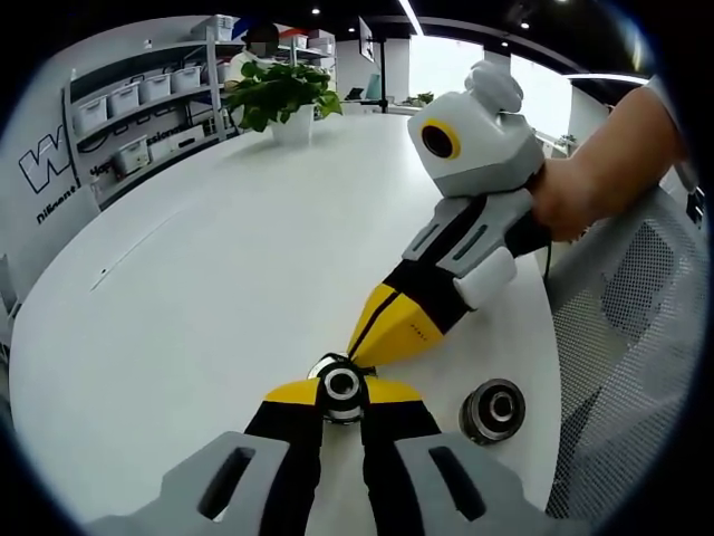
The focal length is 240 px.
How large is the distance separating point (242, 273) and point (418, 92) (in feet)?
17.187

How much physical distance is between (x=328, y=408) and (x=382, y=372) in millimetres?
47

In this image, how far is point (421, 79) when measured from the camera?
11.398 feet

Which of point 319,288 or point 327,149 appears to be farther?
point 327,149

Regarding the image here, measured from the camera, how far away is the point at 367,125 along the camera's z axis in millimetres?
906

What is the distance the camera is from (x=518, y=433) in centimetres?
10.1

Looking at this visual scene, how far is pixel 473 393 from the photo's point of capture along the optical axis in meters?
0.115

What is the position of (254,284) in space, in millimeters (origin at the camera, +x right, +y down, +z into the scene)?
(-92, 11, 208)

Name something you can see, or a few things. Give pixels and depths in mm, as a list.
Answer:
- small wheel (343, 385): 125 mm

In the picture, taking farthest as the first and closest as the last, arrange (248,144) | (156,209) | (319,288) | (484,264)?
1. (248,144)
2. (156,209)
3. (319,288)
4. (484,264)

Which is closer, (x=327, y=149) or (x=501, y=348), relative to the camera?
(x=501, y=348)

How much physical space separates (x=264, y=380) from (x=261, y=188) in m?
0.344

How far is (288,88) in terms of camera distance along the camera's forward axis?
1.631 ft

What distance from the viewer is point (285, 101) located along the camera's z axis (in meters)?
0.525

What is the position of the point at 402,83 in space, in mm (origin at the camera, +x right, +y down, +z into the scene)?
(999, -3901, 3671)

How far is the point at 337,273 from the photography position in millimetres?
217

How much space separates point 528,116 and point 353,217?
5186 millimetres

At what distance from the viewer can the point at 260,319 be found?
17.8 centimetres
